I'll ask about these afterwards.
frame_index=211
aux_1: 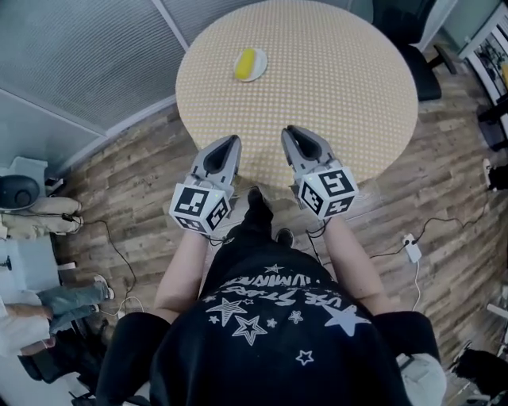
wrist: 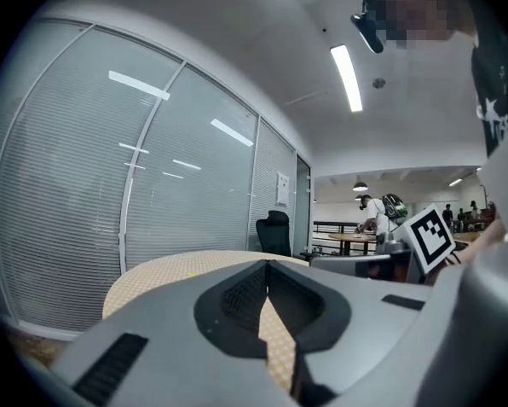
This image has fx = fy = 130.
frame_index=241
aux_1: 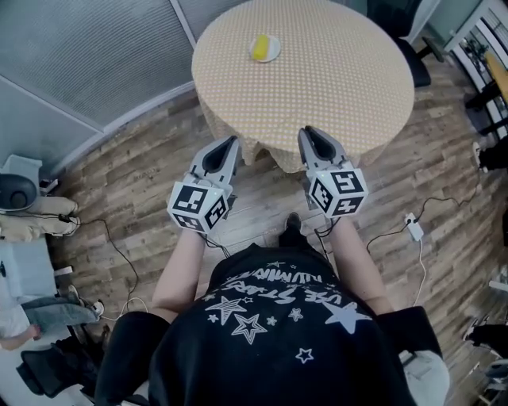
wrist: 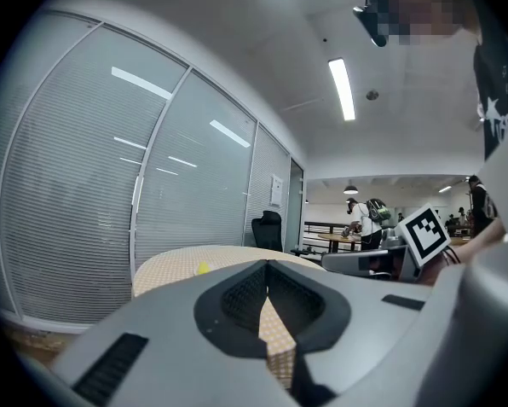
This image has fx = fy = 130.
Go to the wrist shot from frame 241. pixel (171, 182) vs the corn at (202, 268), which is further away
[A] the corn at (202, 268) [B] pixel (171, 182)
B

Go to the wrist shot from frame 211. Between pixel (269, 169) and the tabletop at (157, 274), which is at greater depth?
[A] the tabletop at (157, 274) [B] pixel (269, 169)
B

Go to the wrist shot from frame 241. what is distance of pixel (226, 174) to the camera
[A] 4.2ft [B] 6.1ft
A

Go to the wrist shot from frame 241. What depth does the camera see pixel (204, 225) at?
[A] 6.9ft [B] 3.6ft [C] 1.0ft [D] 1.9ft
B

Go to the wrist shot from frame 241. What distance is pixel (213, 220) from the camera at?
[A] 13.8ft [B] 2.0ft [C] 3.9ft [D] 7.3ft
C

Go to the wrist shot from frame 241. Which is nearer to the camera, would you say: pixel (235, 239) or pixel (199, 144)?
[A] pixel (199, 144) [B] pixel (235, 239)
A

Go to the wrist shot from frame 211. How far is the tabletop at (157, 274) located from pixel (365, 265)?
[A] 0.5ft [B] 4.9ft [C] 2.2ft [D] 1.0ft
C

